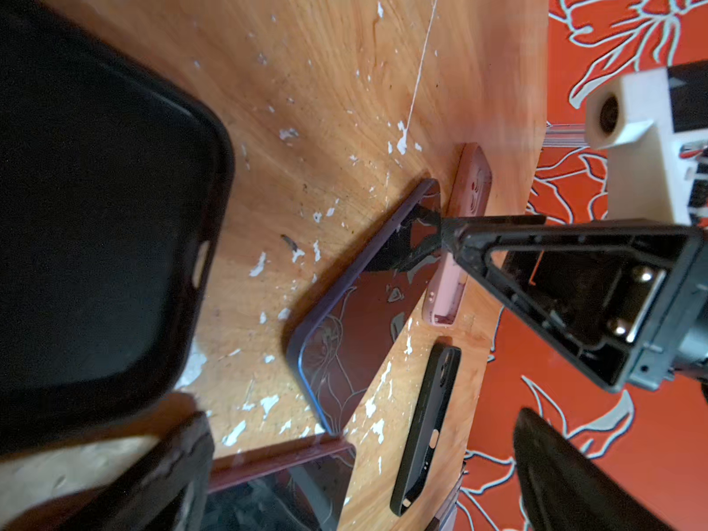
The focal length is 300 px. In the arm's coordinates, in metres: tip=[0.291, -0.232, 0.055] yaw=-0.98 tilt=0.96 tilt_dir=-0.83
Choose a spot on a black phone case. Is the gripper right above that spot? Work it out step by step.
Black phone case: at (409, 469)
Spot straight below the gripper: (265, 372)
Error right in the image ≈ 0.133 m
Error up in the image ≈ -0.186 m
Image right, in the arm's axes = (cos(yaw), sin(yaw)) = (cos(-0.98), sin(-0.98)) = (0.557, -0.830)
Image up, in the arm's axes = (-sin(yaw), cos(yaw)) = (0.830, 0.557)
Move = error right × image right + error up × image up = 0.133 × (0.557, -0.830) + (-0.186) × (0.830, 0.557) = (-0.080, -0.214) m
New position = tip + move = (0.291, -0.232) + (-0.080, -0.214) = (0.211, -0.446) m
Length of the move = √((-0.080)² + (-0.214)²) = 0.228 m
Lined up (within 0.02 m)? 0.228 ≥ 0.02, so no
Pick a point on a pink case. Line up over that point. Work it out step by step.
Pink case: at (469, 200)
Spot straight below the gripper: (265, 372)
Error right in the image ≈ 0.227 m
Error up in the image ≈ 0.032 m
Image right, in the arm's axes = (cos(yaw), sin(yaw)) = (cos(-0.98), sin(-0.98)) = (0.557, -0.830)
Image up, in the arm's axes = (-sin(yaw), cos(yaw)) = (0.830, 0.557)
Move = error right × image right + error up × image up = 0.227 × (0.557, -0.830) + 0.032 × (0.830, 0.557) = (0.153, -0.171) m
New position = tip + move = (0.291, -0.232) + (0.153, -0.171) = (0.444, -0.403) m
Length of the move = √(0.153² + (-0.171)²) = 0.229 m
Lined up already (within 0.02 m)? 0.229 ≥ 0.02, so no
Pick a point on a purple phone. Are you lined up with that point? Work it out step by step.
Purple phone: at (345, 336)
Spot straight below the gripper: (265, 372)
Error right in the image ≈ 0.039 m
Error up in the image ≈ -0.002 m
Image right, in the arm's axes = (cos(yaw), sin(yaw)) = (cos(-0.98), sin(-0.98)) = (0.557, -0.830)
Image up, in the arm's axes = (-sin(yaw), cos(yaw)) = (0.830, 0.557)
Move = error right × image right + error up × image up = 0.039 × (0.557, -0.830) + (-0.002) × (0.830, 0.557) = (0.020, -0.033) m
New position = tip + move = (0.291, -0.232) + (0.020, -0.033) = (0.311, -0.265) m
Length of the move = √(0.020² + (-0.033)²) = 0.039 m
Lined up (within 0.02 m)? 0.039 ≥ 0.02, so no
